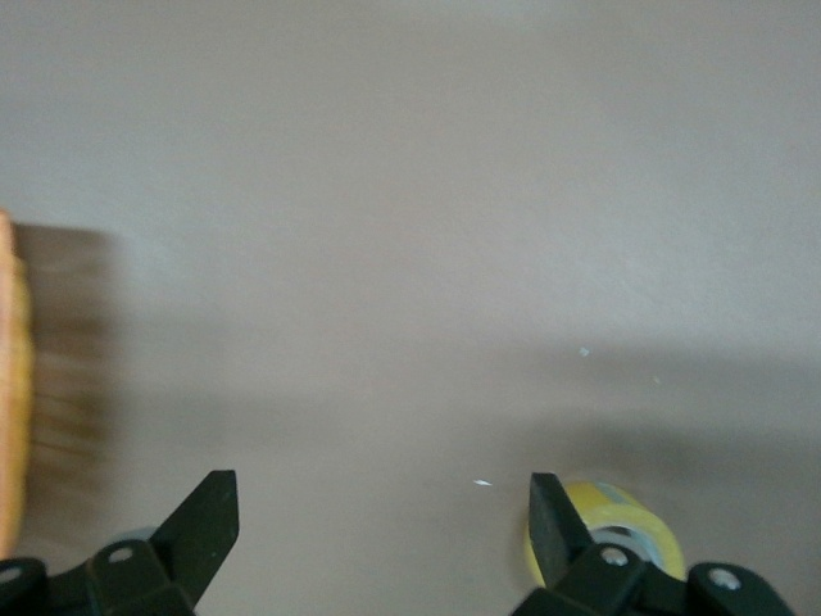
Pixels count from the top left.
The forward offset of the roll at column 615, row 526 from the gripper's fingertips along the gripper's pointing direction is 8 in.
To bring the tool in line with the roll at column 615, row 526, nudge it right.
